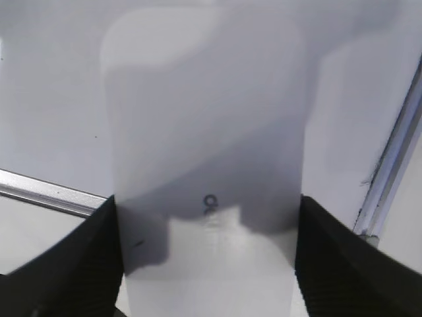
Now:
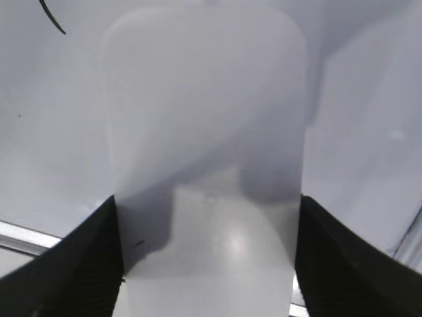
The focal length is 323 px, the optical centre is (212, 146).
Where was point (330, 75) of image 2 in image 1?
[290, 17]
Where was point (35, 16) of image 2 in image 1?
out of view
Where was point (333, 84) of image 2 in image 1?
[294, 25]
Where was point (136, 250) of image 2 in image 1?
moved
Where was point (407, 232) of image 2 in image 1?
[382, 171]
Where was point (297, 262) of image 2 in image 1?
on the gripper
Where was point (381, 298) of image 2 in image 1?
on the gripper
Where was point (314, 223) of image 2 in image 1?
on the gripper
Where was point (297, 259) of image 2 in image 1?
on the gripper
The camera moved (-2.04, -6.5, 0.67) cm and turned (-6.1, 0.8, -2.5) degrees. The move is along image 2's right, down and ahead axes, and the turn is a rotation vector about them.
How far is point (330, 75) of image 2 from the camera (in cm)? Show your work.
Same point in image 1: (290, 17)
Lens distortion: small
Corrected for the turn = (290, 17) rotated by (6.1, -0.8, 2.5) degrees = (296, -21)
Disparity in y = -21 - 75 = -96 px
Pixels from centre = -21 - 146 = -167 px
Depth = (focal length * move down - pixels from centre * move ahead) / disparity = (323 * (-6.5) - (-167) * 0.67) / (-96) = (-2099.5 - (-111.89)) / (-96) = -1987.61 / (-96) = 20.7 cm
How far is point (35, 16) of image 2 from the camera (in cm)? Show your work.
Same point in image 1: out of view, so can't triangulate
Depth: about 19.5 cm
